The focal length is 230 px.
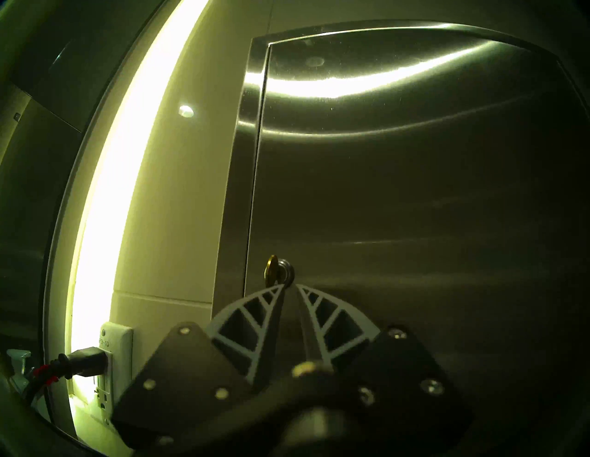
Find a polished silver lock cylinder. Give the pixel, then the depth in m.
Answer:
[286,271], 0.162 m

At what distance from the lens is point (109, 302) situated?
0.204 meters

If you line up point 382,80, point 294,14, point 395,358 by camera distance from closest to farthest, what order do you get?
point 395,358, point 382,80, point 294,14

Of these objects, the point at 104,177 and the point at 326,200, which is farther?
the point at 104,177

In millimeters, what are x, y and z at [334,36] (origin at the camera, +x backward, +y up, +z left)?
(-232, 220, -50)

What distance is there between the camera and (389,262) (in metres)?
0.148

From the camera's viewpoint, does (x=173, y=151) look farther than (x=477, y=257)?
Yes

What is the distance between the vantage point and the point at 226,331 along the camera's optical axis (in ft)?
0.270

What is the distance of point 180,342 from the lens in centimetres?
6.9

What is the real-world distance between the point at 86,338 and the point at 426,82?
426 mm

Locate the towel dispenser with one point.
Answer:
(415, 191)

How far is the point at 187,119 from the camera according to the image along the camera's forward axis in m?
0.247

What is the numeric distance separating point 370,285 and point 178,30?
0.481 meters

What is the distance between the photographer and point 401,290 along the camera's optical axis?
0.140 metres

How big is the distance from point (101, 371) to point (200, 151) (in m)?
0.244

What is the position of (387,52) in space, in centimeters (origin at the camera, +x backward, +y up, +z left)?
(-20.5, 17.8, -9.9)

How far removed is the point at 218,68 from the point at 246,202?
203 mm

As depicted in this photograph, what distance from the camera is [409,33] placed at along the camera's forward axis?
0.676 ft

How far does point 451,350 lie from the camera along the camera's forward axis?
0.352 ft
